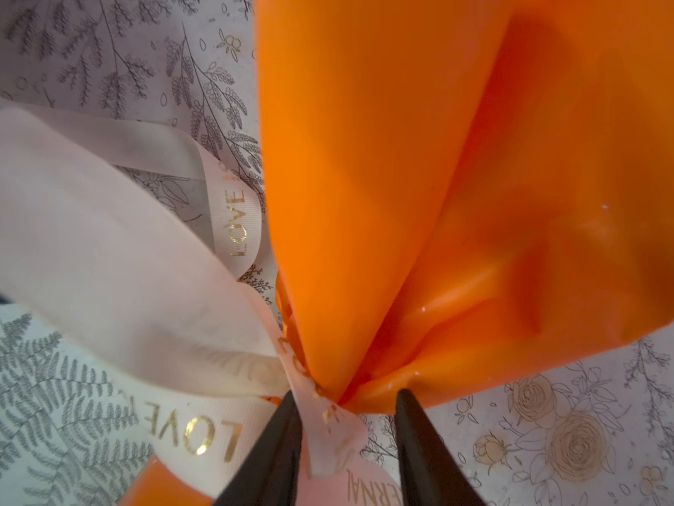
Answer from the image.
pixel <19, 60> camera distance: 16 cm
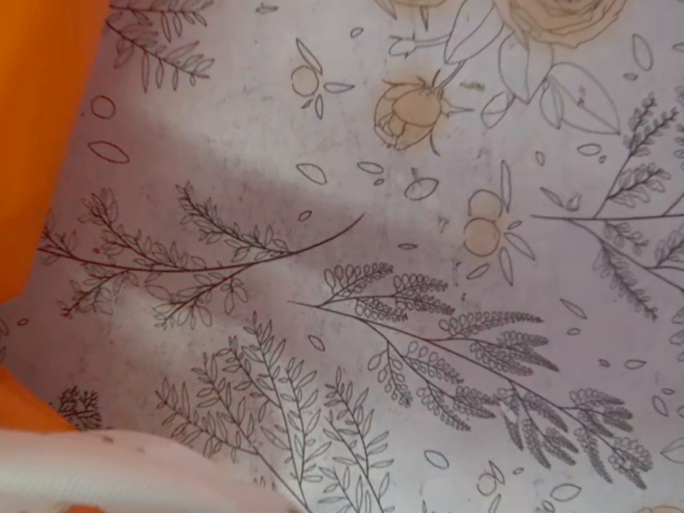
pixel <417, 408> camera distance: 16 cm
